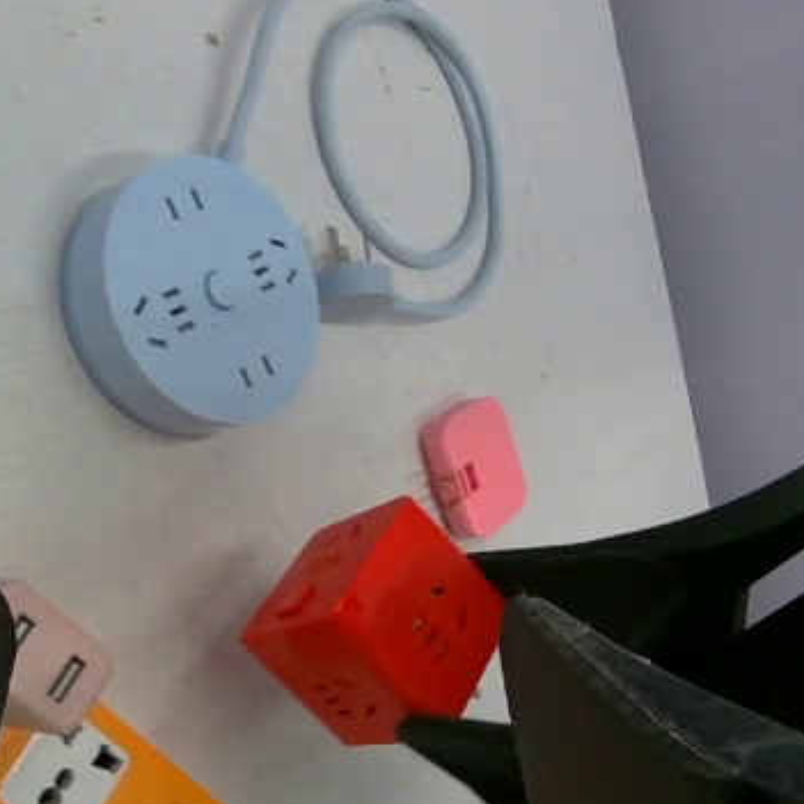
depth at the red adapter seen at [381, 621]: 0.279 metres
the red adapter seen at [381, 621] L-R distance from jaws: right: 0.035 metres
Euclidean distance to the pink adapter seen at [468, 443] from fingertips: 0.318 metres
